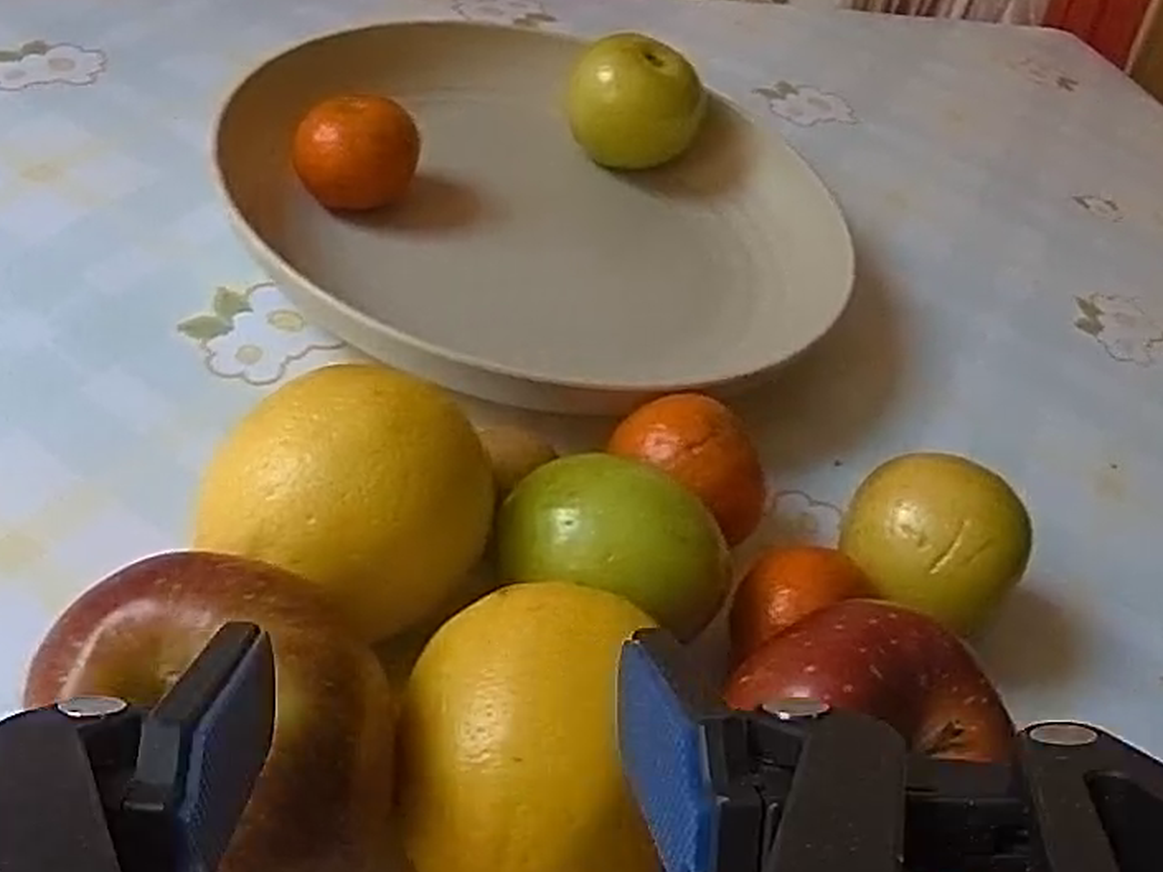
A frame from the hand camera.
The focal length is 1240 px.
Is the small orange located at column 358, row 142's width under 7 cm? Yes
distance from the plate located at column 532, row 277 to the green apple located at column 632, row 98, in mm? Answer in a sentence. The 3D distance between the plate located at column 532, row 277 and the green apple located at column 632, row 98 comes to 79 mm.
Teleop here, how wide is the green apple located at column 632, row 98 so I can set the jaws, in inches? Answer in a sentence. Width-wise, the green apple located at column 632, row 98 comes in at 1.8 in.
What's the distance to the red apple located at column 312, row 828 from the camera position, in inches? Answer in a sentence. The camera is separated from the red apple located at column 312, row 828 by 6.6 in.
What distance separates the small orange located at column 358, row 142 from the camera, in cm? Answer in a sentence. From where the picture was taken, the small orange located at column 358, row 142 is about 35.7 cm away.
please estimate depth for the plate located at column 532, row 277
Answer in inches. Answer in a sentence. The plate located at column 532, row 277 appears at a camera distance of 14.4 in.
